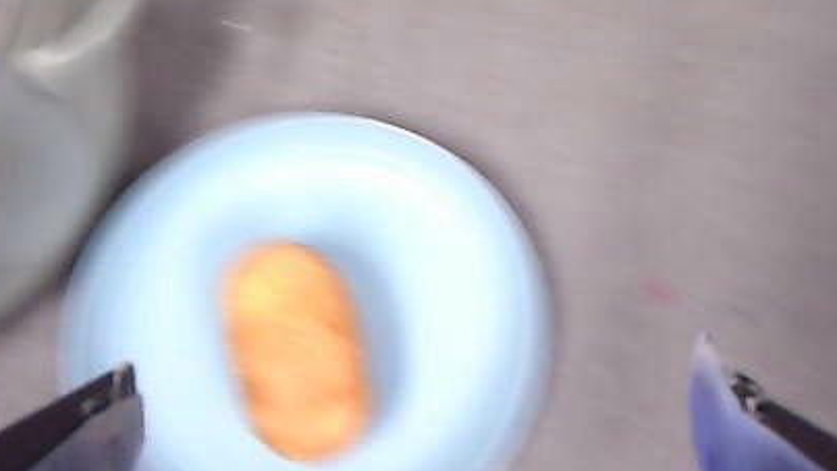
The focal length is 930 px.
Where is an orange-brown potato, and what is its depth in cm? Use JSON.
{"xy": [291, 326], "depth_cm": 36.0}
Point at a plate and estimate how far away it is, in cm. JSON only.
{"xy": [426, 241], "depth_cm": 42.5}
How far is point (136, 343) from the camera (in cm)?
40.9
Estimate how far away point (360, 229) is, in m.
0.429
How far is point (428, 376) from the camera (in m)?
0.404
